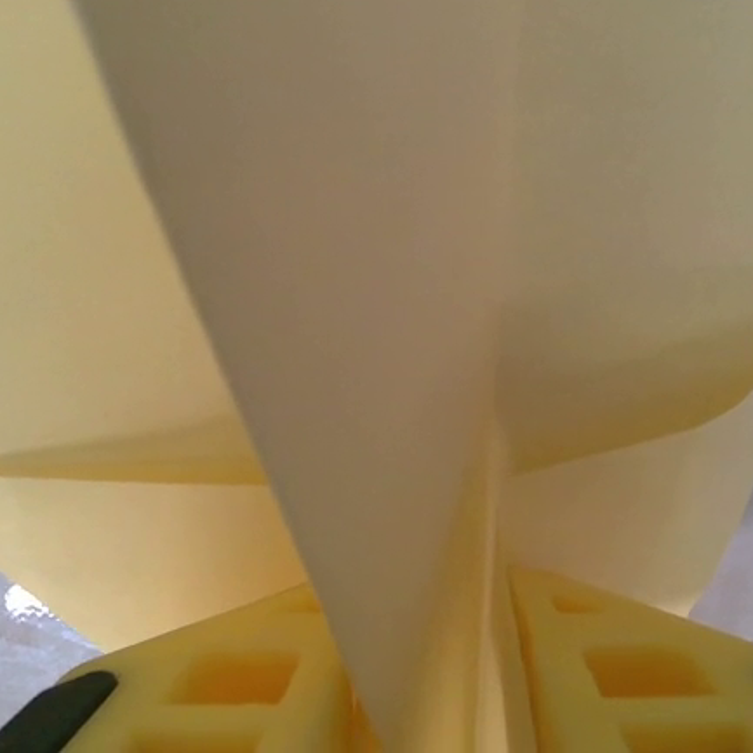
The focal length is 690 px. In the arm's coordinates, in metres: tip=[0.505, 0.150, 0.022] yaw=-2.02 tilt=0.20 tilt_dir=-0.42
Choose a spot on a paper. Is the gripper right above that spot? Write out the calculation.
Paper: at (567, 256)
Going straight down, the gripper lands at: (443, 561)
Offset right in the image ~ 0.018 m
Offset up in the image ~ 0.045 m
Image right, in the arm's axes = (cos(yaw), sin(yaw)) = (cos(-2.02), sin(-2.02)) = (-0.434, -0.901)
Image up, in the arm's axes = (-sin(yaw), cos(yaw)) = (0.901, -0.434)
Move = offset right * image right + offset up * image up = 0.018 * (-0.434, -0.901) + 0.045 * (0.901, -0.434) = (0.033, -0.036) m
New position = tip + move = (0.505, 0.150) + (0.033, -0.036) = (0.538, 0.114) m
Distance to move = sqrt(0.033**2 + (-0.036)**2) = 0.049 m
Lined up (within 0.02 m)? 0.049 >= 0.02, so no
